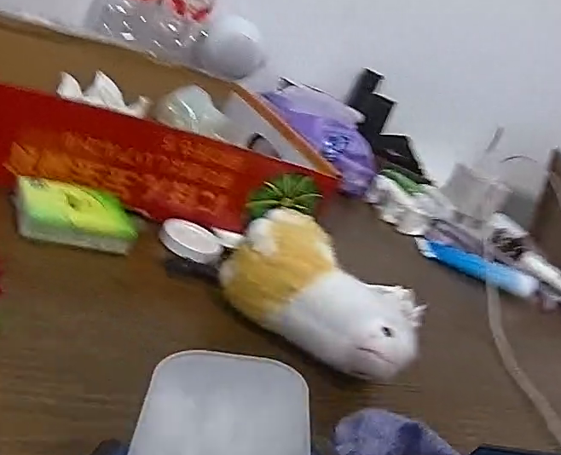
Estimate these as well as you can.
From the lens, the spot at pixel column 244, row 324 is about 36.9 cm away.
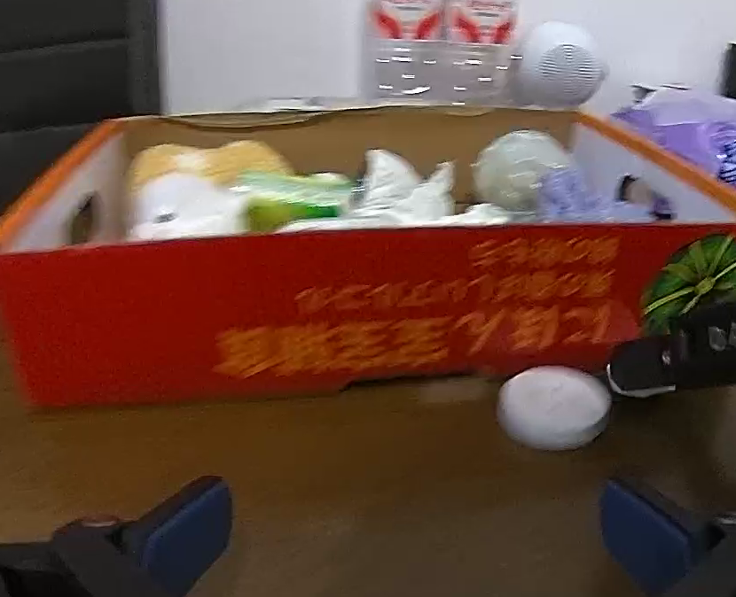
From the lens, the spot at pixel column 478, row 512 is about 20.2 cm away.
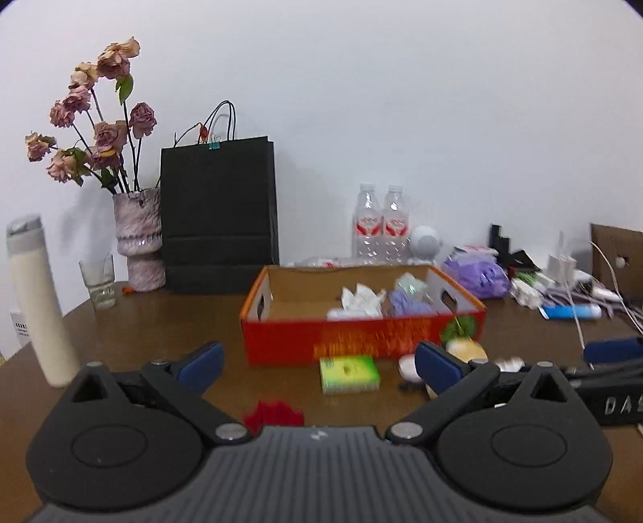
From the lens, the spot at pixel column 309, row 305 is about 56.5 cm away.
